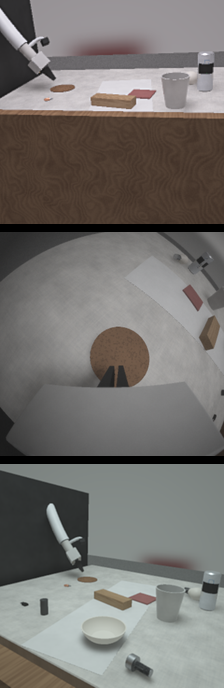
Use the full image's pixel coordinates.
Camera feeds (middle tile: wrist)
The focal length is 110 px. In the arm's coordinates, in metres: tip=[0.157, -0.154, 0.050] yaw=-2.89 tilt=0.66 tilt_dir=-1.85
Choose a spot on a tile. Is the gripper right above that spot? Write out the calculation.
Tile: at (193, 297)
Where the gripper would land, going straight down: (110, 370)
Gap right in the picture ≈ 0.285 m
Gap up in the picture ≈ 0.224 m
Picture right, in the arm's axes = (cos(yaw), sin(yaw)) = (cos(-2.89), sin(-2.89)) = (-0.969, -0.249)
Picture up, in the arm's axes = (-sin(yaw), cos(yaw)) = (0.249, -0.969)
Move = gap right · picture right + gap up · picture up = 0.285 · (-0.969, -0.249) + 0.224 · (0.249, -0.969) = (-0.220, -0.288) m
Goal = tip + move = (0.157, -0.154) + (-0.220, -0.288) = (-0.063, -0.442) m
Distance to move = √((-0.220)² + (-0.288)²) = 0.362 m
Lined up (within 0.02 m)? 0.362 ≥ 0.02, so no
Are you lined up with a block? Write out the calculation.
Block: at (210, 333)
Where the gripper would land, going straight down: (110, 370)
Gap right in the picture ≈ 0.277 m
Gap up in the picture ≈ 0.082 m
Picture right, in the arm's axes = (cos(yaw), sin(yaw)) = (cos(-2.89), sin(-2.89)) = (-0.969, -0.249)
Picture up, in the arm's axes = (-sin(yaw), cos(yaw)) = (0.249, -0.969)
Move = gap right · picture right + gap up · picture up = 0.277 · (-0.969, -0.249) + 0.082 · (0.249, -0.969) = (-0.248, -0.148) m
Goal = tip + move = (0.157, -0.154) + (-0.248, -0.148) = (-0.091, -0.302) m
Distance to move = √((-0.248)² + (-0.148)²) = 0.289 m
Lined up (within 0.02 m)? 0.289 ≥ 0.02, so no
